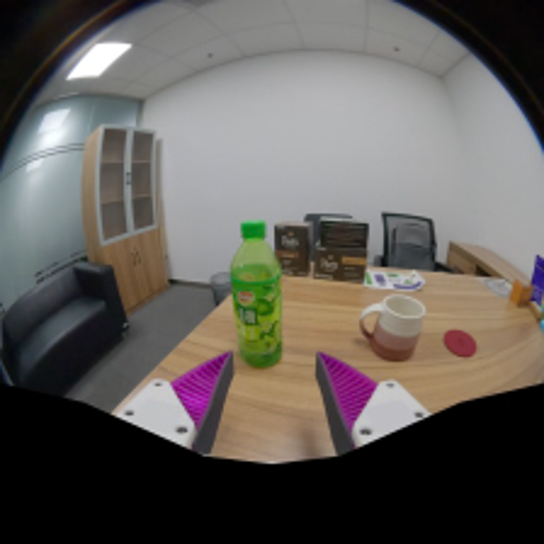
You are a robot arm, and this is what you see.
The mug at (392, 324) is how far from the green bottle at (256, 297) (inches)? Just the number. 7.3
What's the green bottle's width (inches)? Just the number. 2.1
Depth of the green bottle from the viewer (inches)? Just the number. 9.4
